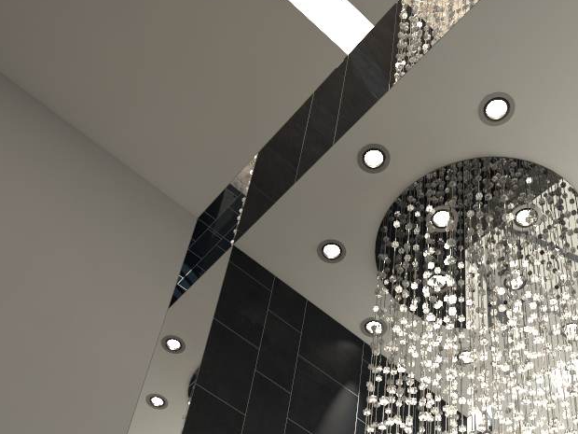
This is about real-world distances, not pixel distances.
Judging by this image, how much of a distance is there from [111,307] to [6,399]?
0.95 meters

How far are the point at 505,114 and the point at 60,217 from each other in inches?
99.1

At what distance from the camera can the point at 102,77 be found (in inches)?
196

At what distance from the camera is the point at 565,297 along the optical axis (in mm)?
4428

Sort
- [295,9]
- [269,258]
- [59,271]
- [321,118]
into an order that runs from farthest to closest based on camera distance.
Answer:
[269,258] → [321,118] → [295,9] → [59,271]

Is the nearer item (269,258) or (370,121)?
(370,121)

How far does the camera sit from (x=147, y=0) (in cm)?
470

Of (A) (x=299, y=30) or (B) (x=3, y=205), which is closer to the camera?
(B) (x=3, y=205)

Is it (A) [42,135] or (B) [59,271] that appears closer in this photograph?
(B) [59,271]

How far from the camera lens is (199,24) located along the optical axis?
186 inches

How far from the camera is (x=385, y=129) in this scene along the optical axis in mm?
4948

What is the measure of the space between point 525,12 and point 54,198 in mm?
2627

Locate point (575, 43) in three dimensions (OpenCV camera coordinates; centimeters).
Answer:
(143, -82, 457)

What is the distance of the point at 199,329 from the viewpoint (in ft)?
15.7

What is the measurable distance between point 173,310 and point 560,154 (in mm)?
2357

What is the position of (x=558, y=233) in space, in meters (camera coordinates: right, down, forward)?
(1.64, 0.12, 5.19)

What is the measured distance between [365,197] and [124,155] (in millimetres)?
1517

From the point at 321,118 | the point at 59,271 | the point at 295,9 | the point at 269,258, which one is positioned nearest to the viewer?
the point at 59,271

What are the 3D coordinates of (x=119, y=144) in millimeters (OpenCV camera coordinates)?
(-1043, -433, 5207)

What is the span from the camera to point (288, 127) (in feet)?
16.4

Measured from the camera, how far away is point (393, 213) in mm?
5245

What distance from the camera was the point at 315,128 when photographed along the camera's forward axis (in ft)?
16.4

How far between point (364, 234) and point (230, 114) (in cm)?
113
